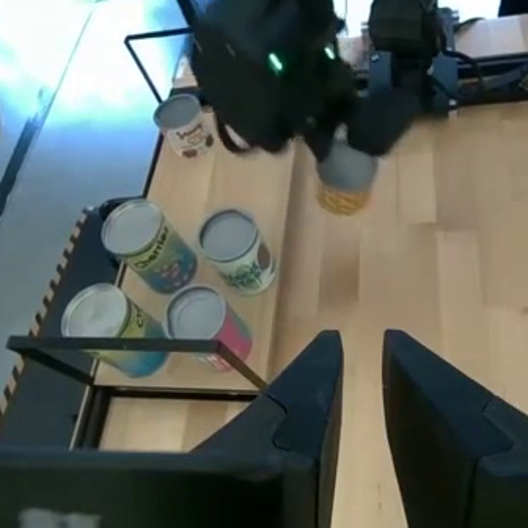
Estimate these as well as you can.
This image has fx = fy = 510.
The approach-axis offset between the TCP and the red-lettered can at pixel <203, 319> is 34 cm.
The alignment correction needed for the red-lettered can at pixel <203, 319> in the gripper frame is 11 cm to the left and 16 cm down.
